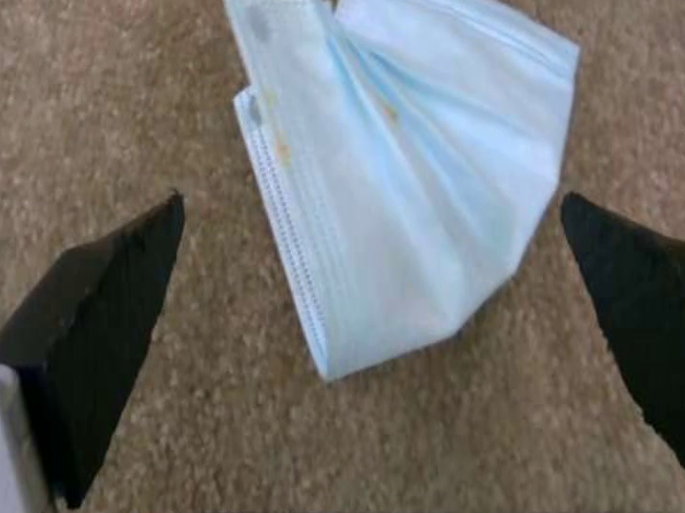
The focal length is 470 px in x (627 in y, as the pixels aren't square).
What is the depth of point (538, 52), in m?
0.167
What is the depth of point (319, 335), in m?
0.126
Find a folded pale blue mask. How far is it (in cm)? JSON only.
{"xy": [408, 156], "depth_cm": 14.3}
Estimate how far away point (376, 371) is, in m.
0.138
